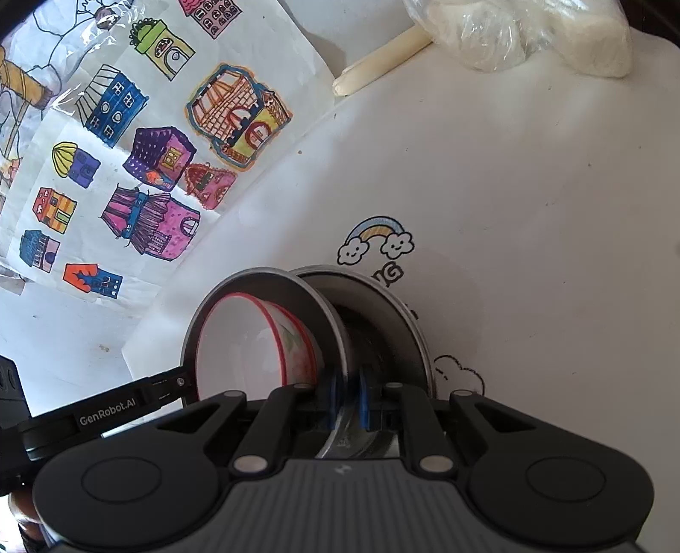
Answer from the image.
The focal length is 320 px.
In this image, the depth of the surface at [191, 76] is roughly 21.4 centimeters.
In terms of distance to the camera, between the surface at [499, 96] and the surface at [499, 413] the larger belongs to the surface at [499, 96].
The camera sees the surface at [353, 167] at a depth of 25.8 centimeters.
The distance from the surface at [279, 58] to the surface at [499, 96] is 19.9 centimeters.
The photo places the surface at [279, 58] at a depth of 24.2 centimeters.
The distance from the camera to the surface at [530, 161] is 18.5 centimeters.
In this image, the depth of the surface at [424, 273] is roughly 20.2 centimeters.
distance from the surface at [424, 273] to the surface at [499, 413] is roughly 13.6 centimeters
